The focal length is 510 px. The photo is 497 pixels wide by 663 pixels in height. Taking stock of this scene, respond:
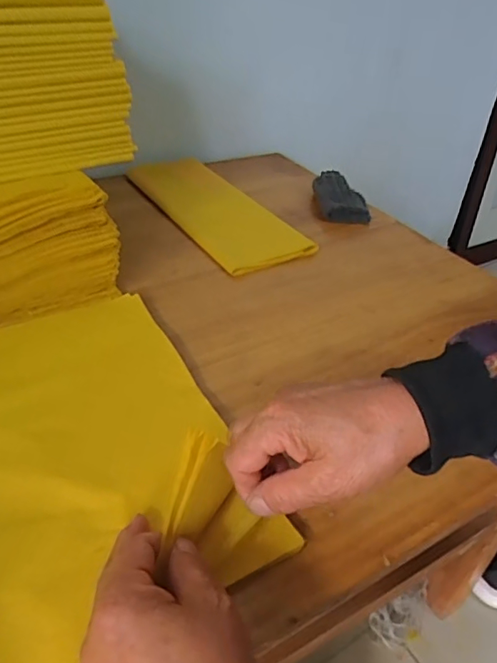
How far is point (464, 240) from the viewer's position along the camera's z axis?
1.41 m

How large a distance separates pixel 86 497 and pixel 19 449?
63 millimetres

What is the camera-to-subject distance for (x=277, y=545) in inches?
12.19

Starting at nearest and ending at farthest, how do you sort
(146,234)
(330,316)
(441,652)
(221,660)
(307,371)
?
(221,660) → (307,371) → (330,316) → (146,234) → (441,652)

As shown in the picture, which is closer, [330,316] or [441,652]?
[330,316]

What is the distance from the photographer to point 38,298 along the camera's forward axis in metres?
0.47

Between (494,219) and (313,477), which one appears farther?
(494,219)

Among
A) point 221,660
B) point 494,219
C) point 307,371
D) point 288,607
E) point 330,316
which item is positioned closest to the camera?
point 221,660

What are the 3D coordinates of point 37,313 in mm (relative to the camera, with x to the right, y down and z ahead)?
(-199, -17, 479)

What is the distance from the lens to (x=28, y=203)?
1.377 feet

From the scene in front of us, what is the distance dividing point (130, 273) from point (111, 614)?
39.2 centimetres

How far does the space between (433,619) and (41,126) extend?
2.608 ft

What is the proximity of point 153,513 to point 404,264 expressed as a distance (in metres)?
0.42

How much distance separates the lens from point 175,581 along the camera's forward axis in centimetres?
24.9

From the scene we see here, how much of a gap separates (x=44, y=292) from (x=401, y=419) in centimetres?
35.3

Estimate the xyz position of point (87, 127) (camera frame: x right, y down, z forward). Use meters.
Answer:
(-0.146, -0.185, 0.462)

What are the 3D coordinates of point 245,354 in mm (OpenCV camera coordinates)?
(-3, 21, 462)

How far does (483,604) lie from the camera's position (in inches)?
29.32

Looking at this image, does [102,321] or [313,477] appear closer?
[313,477]

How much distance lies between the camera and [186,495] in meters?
0.29

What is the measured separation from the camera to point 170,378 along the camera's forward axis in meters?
0.42

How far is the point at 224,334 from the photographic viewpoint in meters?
0.48

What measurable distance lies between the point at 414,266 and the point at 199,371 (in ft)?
1.01
